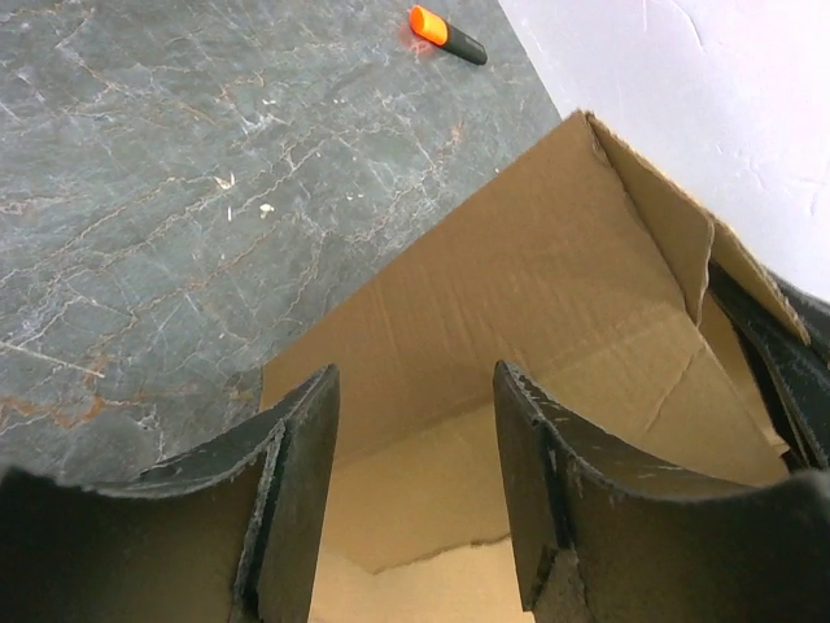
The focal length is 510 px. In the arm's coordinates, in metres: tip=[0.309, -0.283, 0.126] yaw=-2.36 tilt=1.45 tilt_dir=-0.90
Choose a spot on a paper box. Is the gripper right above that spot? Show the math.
Paper box: pixel (566, 273)
Spot straight below the gripper: (245, 453)
Error right in the picture ≈ 0.013 m
Error up in the picture ≈ 0.019 m
Picture right, in the arm's axes = (cos(yaw), sin(yaw)) = (cos(-2.36), sin(-2.36)) = (-0.710, -0.704)
Picture up, in the arm's axes = (-sin(yaw), cos(yaw)) = (0.704, -0.710)
Move = error right × picture right + error up × picture up = 0.013 × (-0.710, -0.704) + 0.019 × (0.704, -0.710) = (0.004, -0.023) m
New position = tip + move = (0.309, -0.283) + (0.004, -0.023) = (0.313, -0.306) m
Length of the move = √(0.004² + (-0.023)²) = 0.023 m
Lined up (within 0.02 m)? 0.023 ≥ 0.02, so no
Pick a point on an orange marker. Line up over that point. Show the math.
Orange marker: pixel (424, 22)
Spot straight below the gripper: (245, 453)
Error right in the picture ≈ 0.084 m
Error up in the picture ≈ 0.390 m
Picture right, in the arm's axes = (cos(yaw), sin(yaw)) = (cos(-2.36), sin(-2.36)) = (-0.710, -0.704)
Picture up, in the arm's axes = (-sin(yaw), cos(yaw)) = (0.704, -0.710)
Move = error right × picture right + error up × picture up = 0.084 × (-0.710, -0.704) + 0.390 × (0.704, -0.710) = (0.215, -0.336) m
New position = tip + move = (0.309, -0.283) + (0.215, -0.336) = (0.524, -0.619) m
Length of the move = √(0.215² + (-0.336)²) = 0.399 m
Already lined up (within 0.02 m)? 0.399 ≥ 0.02, so no
